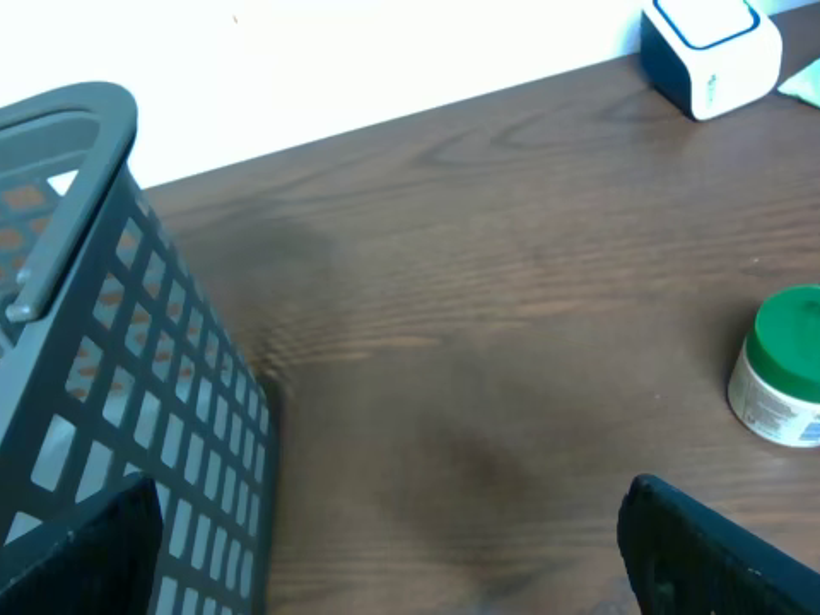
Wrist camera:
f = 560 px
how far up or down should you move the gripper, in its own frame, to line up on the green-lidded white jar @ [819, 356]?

Down: 8.0 centimeters

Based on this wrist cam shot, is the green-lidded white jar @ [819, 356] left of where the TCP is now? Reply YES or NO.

NO

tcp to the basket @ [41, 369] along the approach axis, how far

Roughly 8.4 centimeters

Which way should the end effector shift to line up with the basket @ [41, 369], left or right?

Left

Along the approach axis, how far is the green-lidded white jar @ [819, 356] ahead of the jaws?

Roughly 18.2 centimeters

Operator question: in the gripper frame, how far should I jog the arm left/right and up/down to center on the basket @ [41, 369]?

Left: 11.3 centimeters, down: 2.7 centimeters

